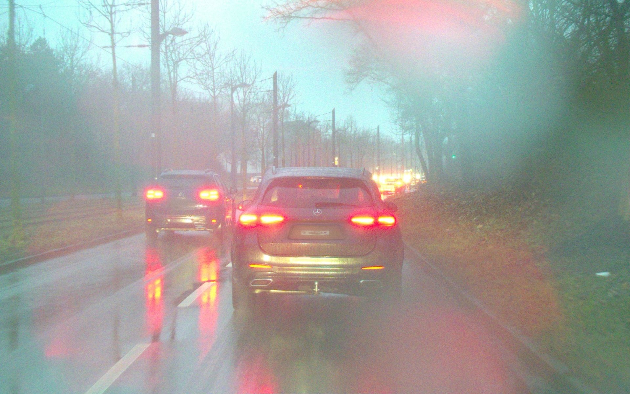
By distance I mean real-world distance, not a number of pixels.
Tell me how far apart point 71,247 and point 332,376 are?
37.0 ft

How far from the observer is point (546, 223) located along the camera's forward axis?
20.1 metres

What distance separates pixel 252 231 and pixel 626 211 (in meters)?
7.17

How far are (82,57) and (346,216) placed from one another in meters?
53.5

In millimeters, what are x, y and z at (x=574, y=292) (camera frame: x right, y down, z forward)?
(2819, 1065, 12121)

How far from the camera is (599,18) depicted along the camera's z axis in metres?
35.0

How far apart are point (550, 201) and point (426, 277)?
11.7 metres

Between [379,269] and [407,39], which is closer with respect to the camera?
[379,269]

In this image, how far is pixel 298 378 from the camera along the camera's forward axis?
11.2m

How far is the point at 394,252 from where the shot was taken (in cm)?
1125

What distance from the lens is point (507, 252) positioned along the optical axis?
56.7 feet

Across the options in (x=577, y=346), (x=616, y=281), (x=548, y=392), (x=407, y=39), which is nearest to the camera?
(x=548, y=392)

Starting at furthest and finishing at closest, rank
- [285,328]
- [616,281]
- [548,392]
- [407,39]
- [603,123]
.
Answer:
[407,39]
[603,123]
[616,281]
[285,328]
[548,392]

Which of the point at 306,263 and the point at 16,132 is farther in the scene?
the point at 16,132

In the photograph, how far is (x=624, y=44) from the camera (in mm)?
35189

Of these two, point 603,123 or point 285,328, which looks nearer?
point 285,328

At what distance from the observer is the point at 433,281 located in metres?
11.2

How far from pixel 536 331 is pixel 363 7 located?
26764mm

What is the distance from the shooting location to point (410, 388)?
11.1 metres

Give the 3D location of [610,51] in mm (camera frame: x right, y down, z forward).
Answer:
(9304, -4385, 35154)

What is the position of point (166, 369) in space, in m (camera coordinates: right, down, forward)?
(-1.47, 1.76, 11.30)

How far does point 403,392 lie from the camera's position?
11109mm

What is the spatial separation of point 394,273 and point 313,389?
1.40m
